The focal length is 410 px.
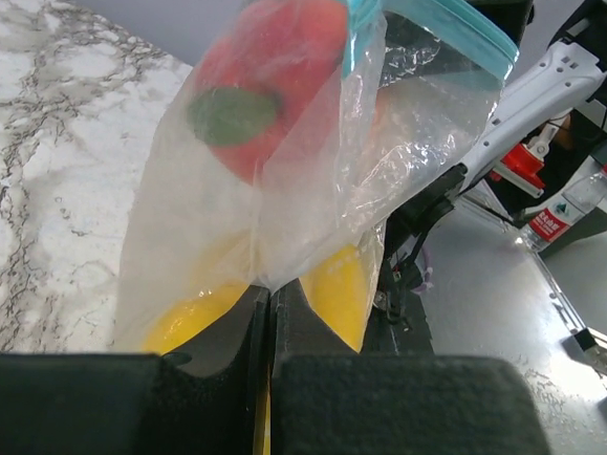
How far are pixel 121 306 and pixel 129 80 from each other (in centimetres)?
33.3

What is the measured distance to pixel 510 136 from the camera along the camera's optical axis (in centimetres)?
43.7

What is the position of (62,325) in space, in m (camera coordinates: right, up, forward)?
(-0.153, -0.062, 0.255)

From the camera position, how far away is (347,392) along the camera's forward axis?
3.1 cm

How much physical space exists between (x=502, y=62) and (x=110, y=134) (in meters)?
0.370

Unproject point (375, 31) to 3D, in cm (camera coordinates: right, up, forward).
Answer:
(2.3, 6.3, 13.2)

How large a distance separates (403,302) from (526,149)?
3.768ft

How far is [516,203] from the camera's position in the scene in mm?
1450

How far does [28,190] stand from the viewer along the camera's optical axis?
0.309m

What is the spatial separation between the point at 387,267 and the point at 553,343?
35.6cm

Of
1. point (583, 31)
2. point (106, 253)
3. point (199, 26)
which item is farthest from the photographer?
point (199, 26)

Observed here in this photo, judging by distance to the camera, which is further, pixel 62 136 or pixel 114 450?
pixel 62 136

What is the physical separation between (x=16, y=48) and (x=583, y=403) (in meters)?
0.822

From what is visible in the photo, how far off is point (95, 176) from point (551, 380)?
62.0 cm

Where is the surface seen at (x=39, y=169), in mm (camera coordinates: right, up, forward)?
(-215, 47, 327)

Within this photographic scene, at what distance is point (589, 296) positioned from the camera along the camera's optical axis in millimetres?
2182

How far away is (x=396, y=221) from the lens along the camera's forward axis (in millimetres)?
468

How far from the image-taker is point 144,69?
532mm

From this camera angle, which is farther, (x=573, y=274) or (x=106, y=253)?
(x=573, y=274)

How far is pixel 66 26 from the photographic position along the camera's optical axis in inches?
19.62

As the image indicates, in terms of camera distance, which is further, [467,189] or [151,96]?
[151,96]

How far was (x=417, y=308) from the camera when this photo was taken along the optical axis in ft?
1.629

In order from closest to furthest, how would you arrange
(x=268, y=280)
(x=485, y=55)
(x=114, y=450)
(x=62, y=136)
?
(x=114, y=450), (x=268, y=280), (x=485, y=55), (x=62, y=136)
